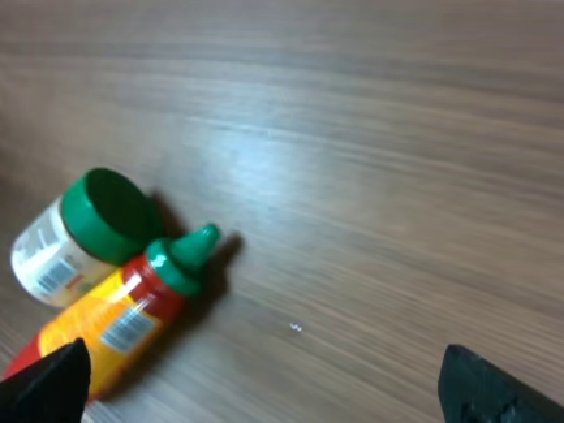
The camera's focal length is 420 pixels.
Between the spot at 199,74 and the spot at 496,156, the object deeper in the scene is the spot at 199,74.
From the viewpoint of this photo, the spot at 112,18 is 369mm away.
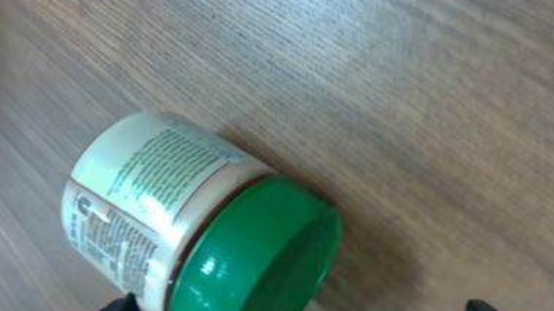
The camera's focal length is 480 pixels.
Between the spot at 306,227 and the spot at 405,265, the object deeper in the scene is the spot at 405,265.
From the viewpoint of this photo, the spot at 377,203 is 177mm away.
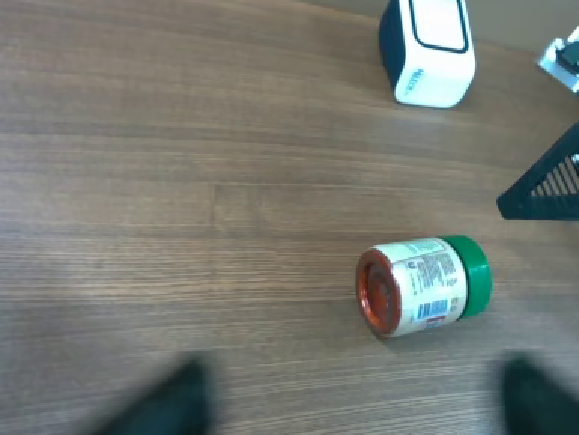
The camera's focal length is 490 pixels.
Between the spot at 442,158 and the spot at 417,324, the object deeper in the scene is the spot at 442,158.
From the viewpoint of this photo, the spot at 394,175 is 465mm away.
